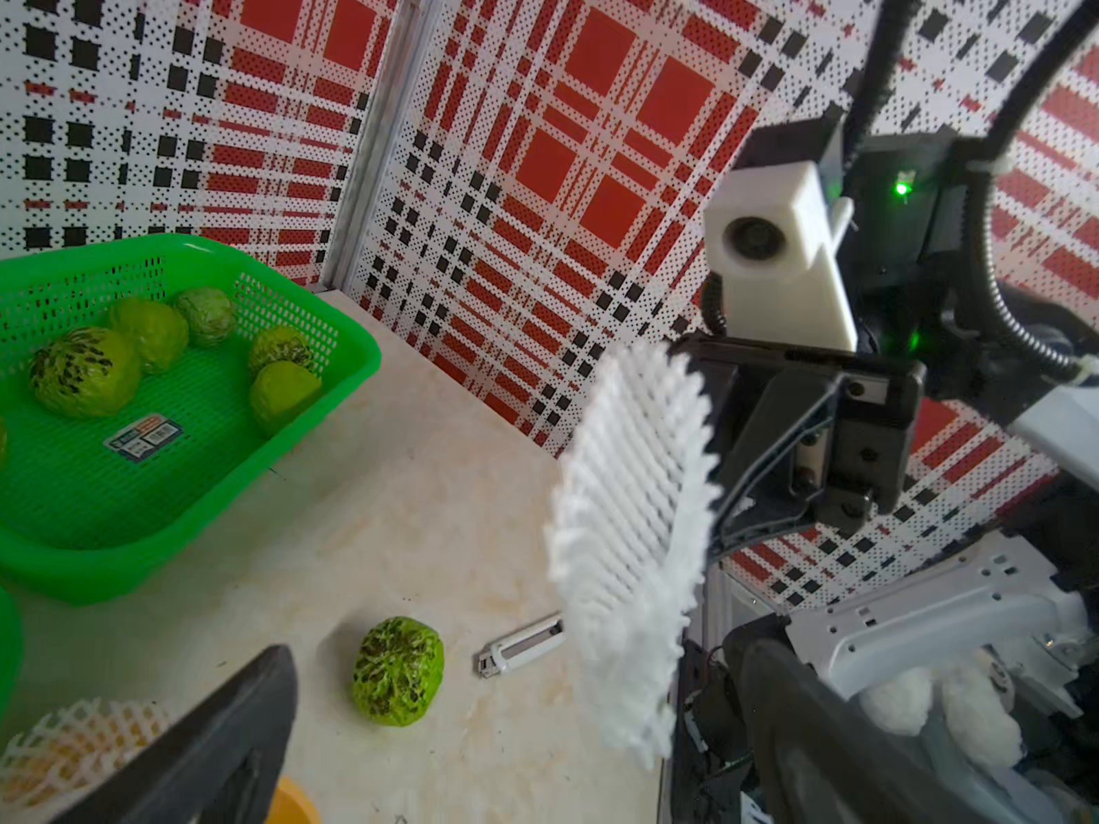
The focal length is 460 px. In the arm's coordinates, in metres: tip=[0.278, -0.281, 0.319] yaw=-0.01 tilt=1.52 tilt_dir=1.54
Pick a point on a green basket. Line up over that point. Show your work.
Green basket: at (80, 519)
Where the gripper would land: below the picture
Offset right in the picture ≈ -0.236 m
Offset up in the picture ≈ 0.206 m
Picture right, in the arm's axes = (cos(yaw), sin(yaw)) = (cos(-0.01), sin(-0.01)) = (1.000, -0.010)
Picture up, in the arm's axes = (-sin(yaw), cos(yaw)) = (0.010, 1.000)
Move = offset right · picture right + offset up · picture up = -0.236 · (1.000, -0.010) + 0.206 · (0.010, 1.000) = (-0.234, 0.208) m
Goal = tip + move = (0.278, -0.281) + (-0.234, 0.208) = (0.044, -0.073) m
Length of the move = √((-0.234)² + 0.208²) = 0.313 m
Lined up before moving (within 0.02 m)? 0.313 ≥ 0.02, so no
